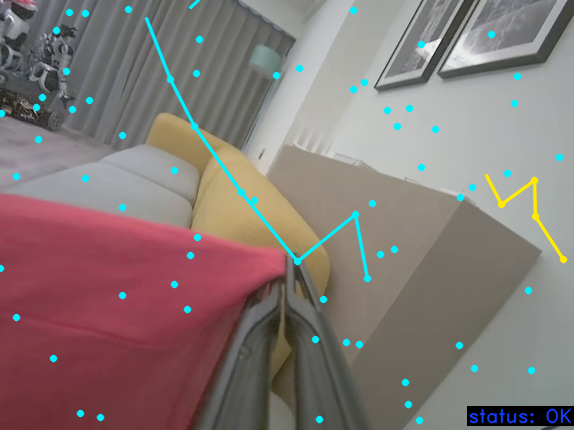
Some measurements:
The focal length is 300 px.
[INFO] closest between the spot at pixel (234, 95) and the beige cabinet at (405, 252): The beige cabinet at (405, 252).
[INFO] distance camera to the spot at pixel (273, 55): 311 centimetres.
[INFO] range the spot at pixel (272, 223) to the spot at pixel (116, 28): 368 centimetres.
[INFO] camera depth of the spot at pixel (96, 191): 109 centimetres.
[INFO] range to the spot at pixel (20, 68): 279 centimetres.
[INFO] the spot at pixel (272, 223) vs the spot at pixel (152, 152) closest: The spot at pixel (272, 223).
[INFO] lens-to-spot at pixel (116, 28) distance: 319 centimetres.
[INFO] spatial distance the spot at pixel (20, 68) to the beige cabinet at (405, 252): 386 centimetres.
